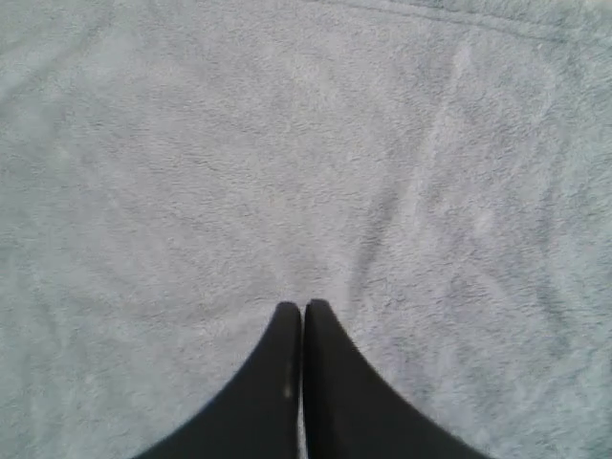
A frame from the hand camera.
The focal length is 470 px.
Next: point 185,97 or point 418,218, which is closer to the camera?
point 418,218
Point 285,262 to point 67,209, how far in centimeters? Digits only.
13
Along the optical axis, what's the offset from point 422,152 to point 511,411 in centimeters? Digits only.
-4
